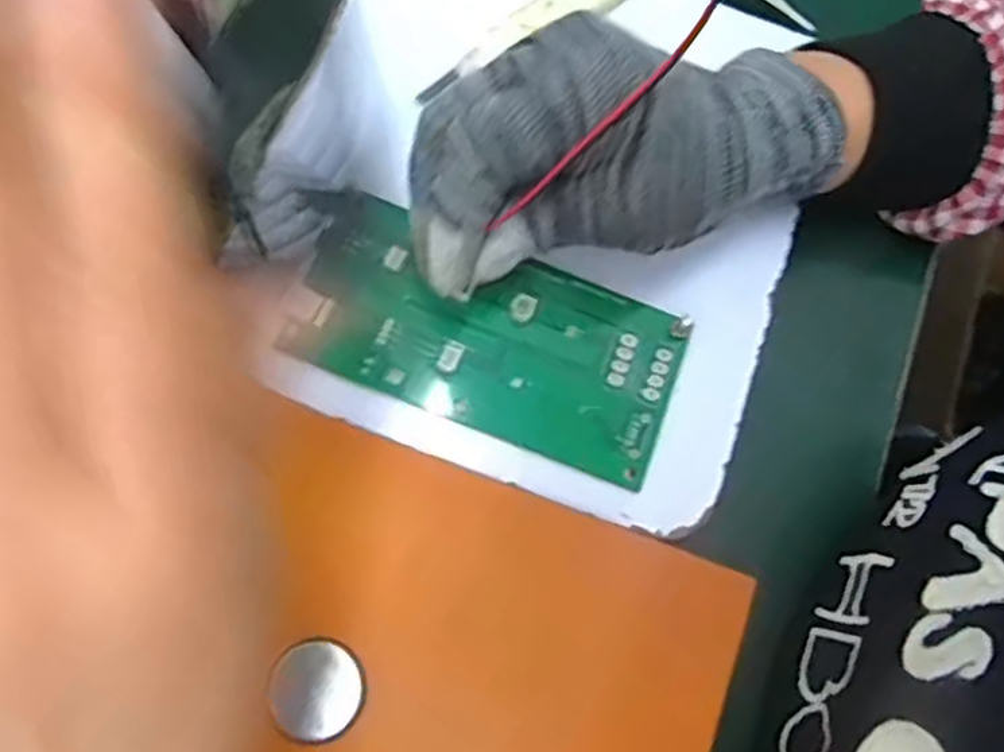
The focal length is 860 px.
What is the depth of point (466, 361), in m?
0.30
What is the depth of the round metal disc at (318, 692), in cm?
26.4
